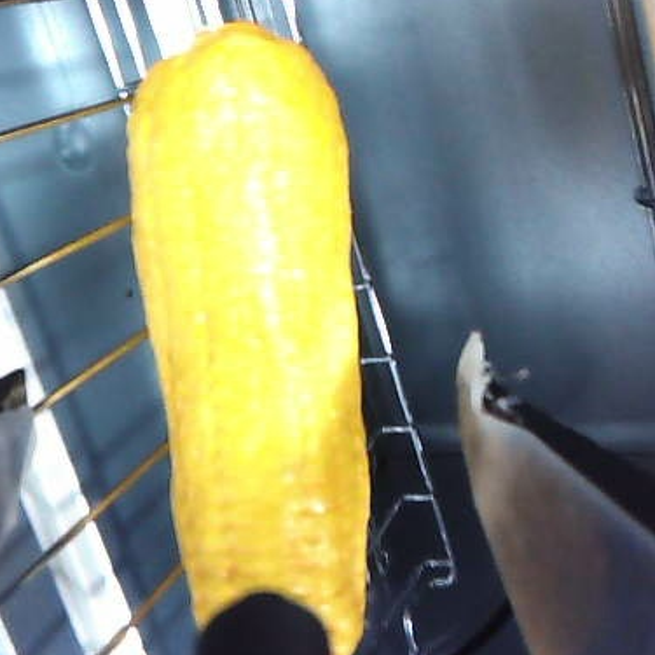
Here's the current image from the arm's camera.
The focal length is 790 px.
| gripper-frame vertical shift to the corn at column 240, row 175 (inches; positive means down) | -1.2 |
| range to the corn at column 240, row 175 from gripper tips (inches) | 1.5 |
